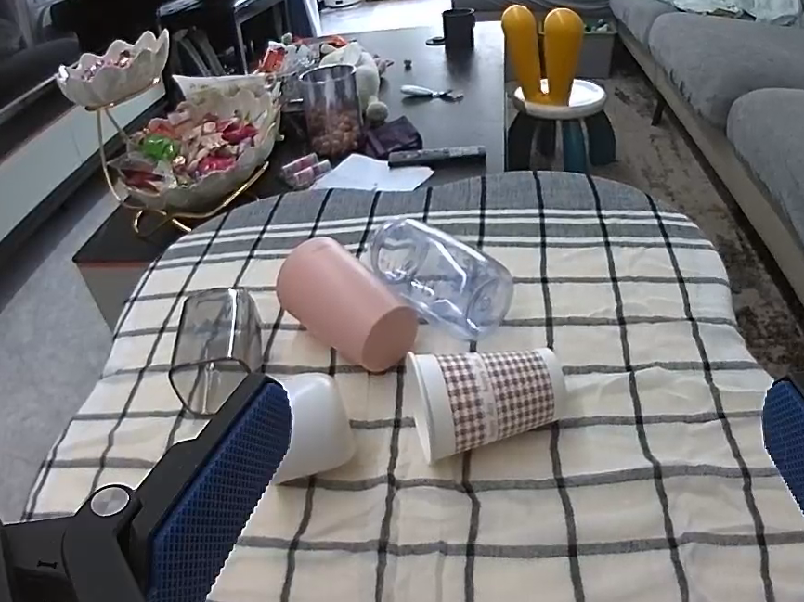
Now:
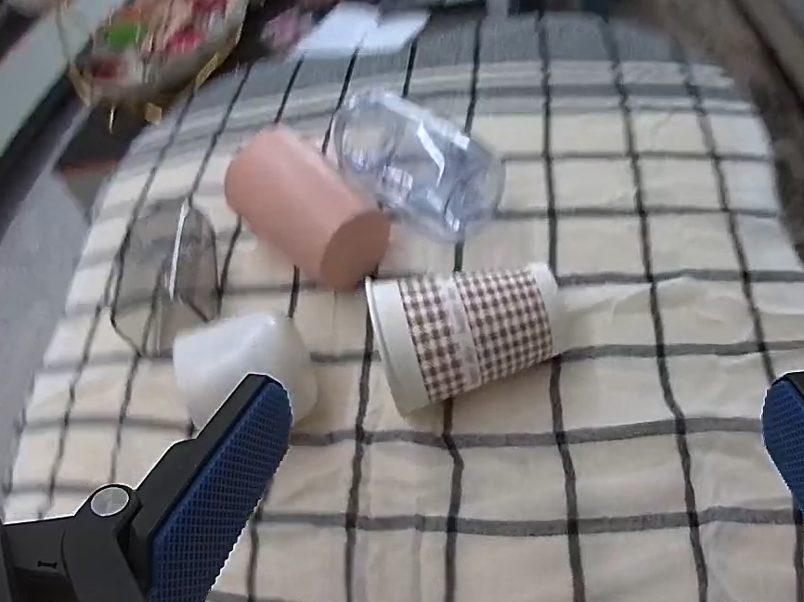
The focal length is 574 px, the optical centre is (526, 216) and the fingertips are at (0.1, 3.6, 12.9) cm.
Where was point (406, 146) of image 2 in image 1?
[428, 265]
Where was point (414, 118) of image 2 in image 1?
[437, 239]
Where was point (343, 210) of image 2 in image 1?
[381, 305]
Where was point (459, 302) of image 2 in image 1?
[484, 370]
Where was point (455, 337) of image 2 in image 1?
[480, 394]
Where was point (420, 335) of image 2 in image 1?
[454, 390]
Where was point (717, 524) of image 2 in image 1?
[692, 545]
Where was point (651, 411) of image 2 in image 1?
[633, 462]
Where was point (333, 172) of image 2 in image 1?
[373, 276]
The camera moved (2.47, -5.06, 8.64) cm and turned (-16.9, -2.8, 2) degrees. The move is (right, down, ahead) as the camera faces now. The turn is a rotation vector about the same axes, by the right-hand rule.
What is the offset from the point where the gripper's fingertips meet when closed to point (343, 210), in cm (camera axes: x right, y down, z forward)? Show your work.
In image 1: (381, 305)
Lens distortion: small
With the camera's turn undone = (381, 305) rotated by (16.9, 2.8, -2) degrees = (411, 139)
Shift in y = 139 - 210 = -71 px
Pixels from centre = 139 - 216 = -77 px
Depth = (focal length × move down - pixels from centre × move ahead) / shift = (574 × (-5.06) - (-77) × 8.64) / (-71) = (-2904.44 - (-665.28)) / (-71) = -2239.16 / (-71) = 31.5 cm
Right of the camera ≈ -10.4 cm
Down from the camera ≈ -0.4 cm
Offset = (right, down, depth) - fingertips = (-10.4, -0.4, 31.5) - (0.1, 3.6, 12.9) = (-10.5, -4.0, 18.6) cm
Between the fingers? no
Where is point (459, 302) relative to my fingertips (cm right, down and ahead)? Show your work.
In image 1: (484, 370)
Lens distortion: small
With the camera's turn undone = (484, 370) rotated by (16.9, 2.8, -2) degrees = (516, 198)
Shift in y = 198 - 302 = -104 px
Pixels from centre = 198 - 216 = -18 px
Depth = (focal length × move down - pixels from centre × move ahead) / shift = (574 × (-5.06) - (-18) × 8.64) / (-104) = (-2904.44 - (-155.52)) / (-104) = -2748.92 / (-104) = 26.4 cm
Right of the camera = (x - centre x) × depth / focal length = (459 - 526) × 26.4 / 574 = -3.1 cm
Down from the camera = (y - centre y) × depth / focal length = (302 - 216) × 26.4 / 574 = 4.0 cm
Offset = (right, down, depth) - fingertips = (-3.1, 4.0, 26.4) - (0.1, 3.6, 12.9) = (-3.2, 0.4, 13.5) cm
Between the fingers? no
